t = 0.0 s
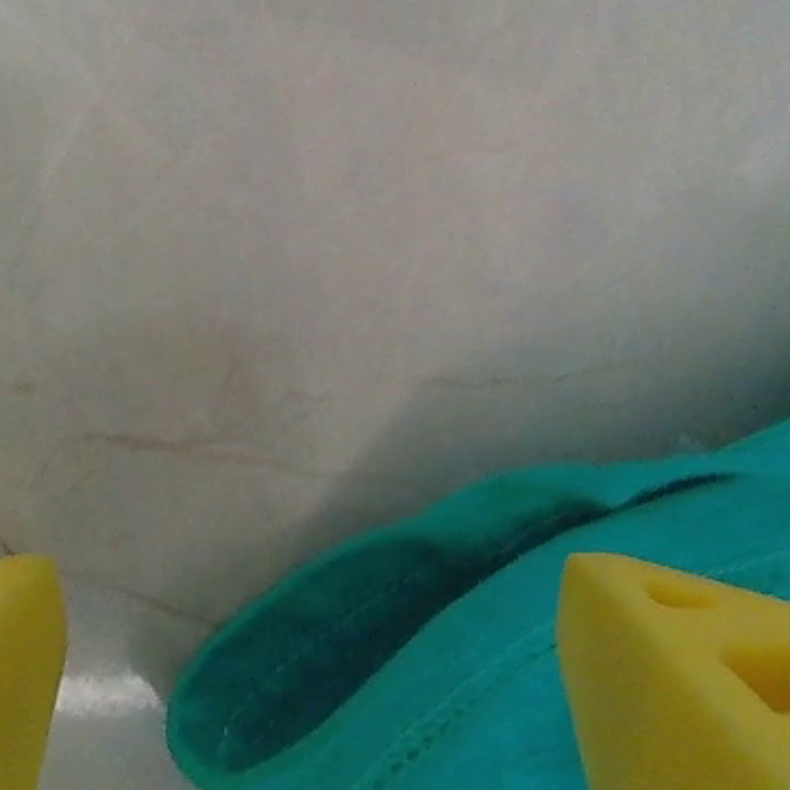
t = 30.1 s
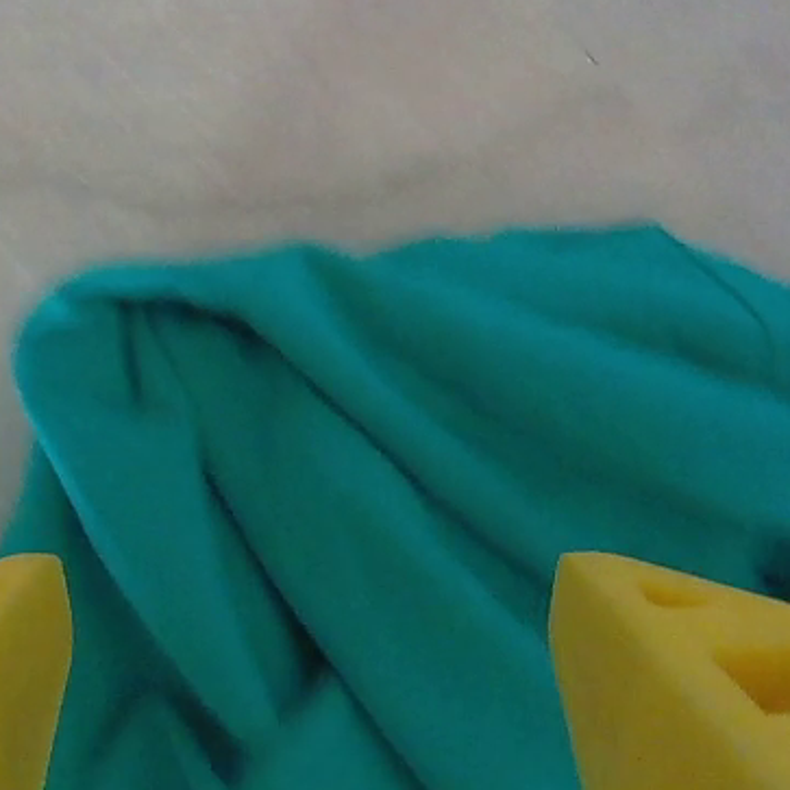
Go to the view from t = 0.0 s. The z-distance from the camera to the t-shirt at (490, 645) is 0.10 m.
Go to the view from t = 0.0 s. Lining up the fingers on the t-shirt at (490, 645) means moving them 0.02 m to the right and 0.01 m down.
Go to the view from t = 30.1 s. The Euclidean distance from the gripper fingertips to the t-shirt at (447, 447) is 0.11 m.
